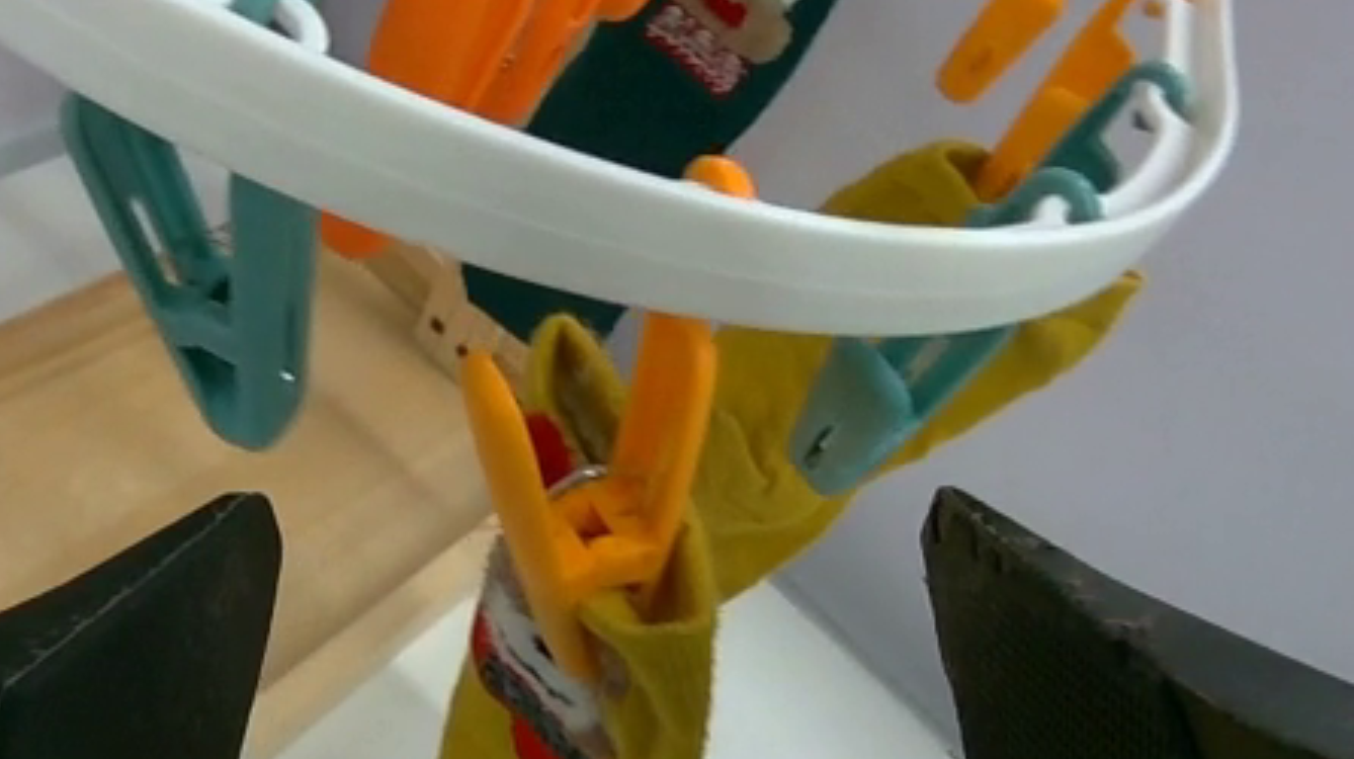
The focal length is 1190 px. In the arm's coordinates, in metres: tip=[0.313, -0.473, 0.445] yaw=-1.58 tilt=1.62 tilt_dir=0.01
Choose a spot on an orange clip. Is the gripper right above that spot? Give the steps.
Orange clip: pixel (590, 508)
Going straight down, the gripper lands at: (587, 521)
Error right in the image ≈ 0.000 m
Error up in the image ≈ 0.001 m
Image right, in the arm's axes = (cos(yaw), sin(yaw)) = (cos(-1.58), sin(-1.58)) = (-0.009, -1.000)
Image up, in the arm's axes = (-sin(yaw), cos(yaw)) = (1.000, -0.009)
Move = error right × image right + error up × image up = 0.000 × (-0.009, -1.000) + 0.001 × (1.000, -0.009) = (0.001, 0.000) m
New position = tip + move = (0.313, -0.473) + (0.001, 0.000) = (0.314, -0.473) m
Length of the move = √(0.001² + 0.000²) = 0.001 m
Lined up (within 0.02 m)? 0.001 < 0.02, so yes
